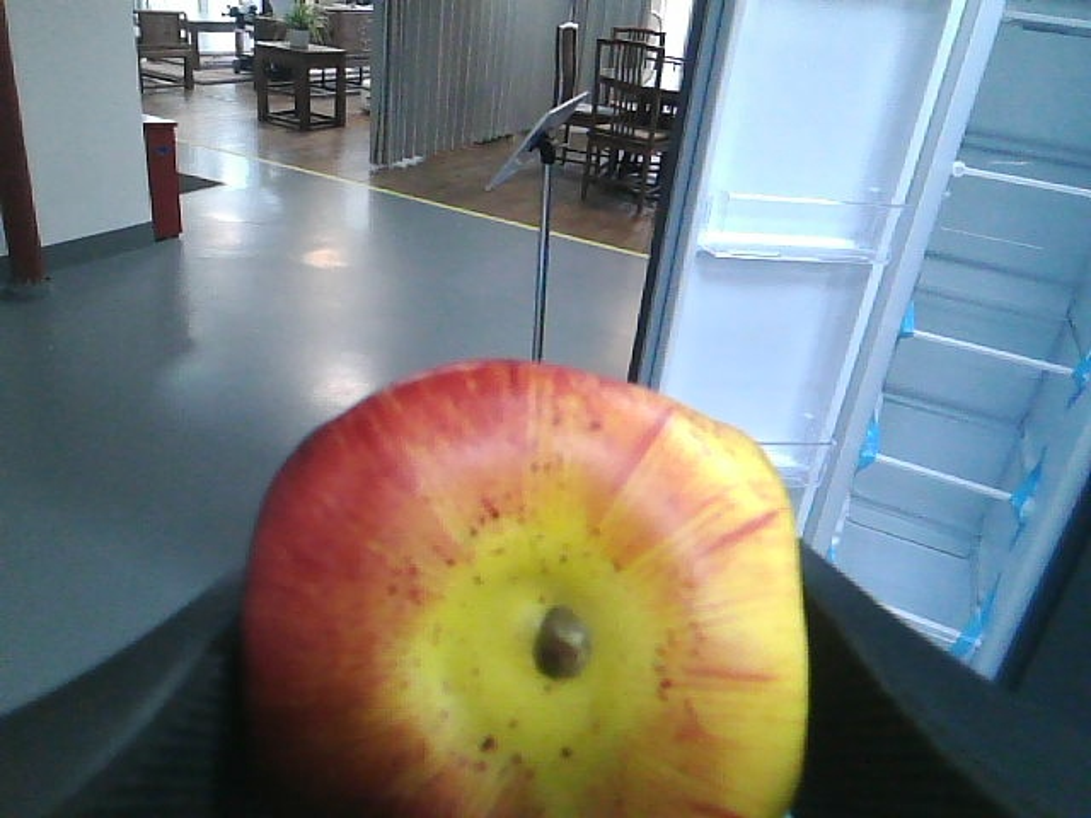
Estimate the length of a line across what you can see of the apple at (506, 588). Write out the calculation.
Actual size ≈ 6.1 cm
Edge pixels: (248, 588), (800, 588)
Size in pixels = 800 - 248 = 552 px
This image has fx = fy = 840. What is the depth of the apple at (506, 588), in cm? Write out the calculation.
Distance from the camera = focal length × actual size / size in pixels = 840 × 6.1 / 552 = 9.3 cm
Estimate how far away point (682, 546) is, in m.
0.092
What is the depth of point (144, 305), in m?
3.421
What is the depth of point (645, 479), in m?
0.094
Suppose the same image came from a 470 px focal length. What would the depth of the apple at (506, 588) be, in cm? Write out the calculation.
Distance from the camera = focal length × actual size / size in pixels = 470 × 6.1 / 552 = 5.2 cm
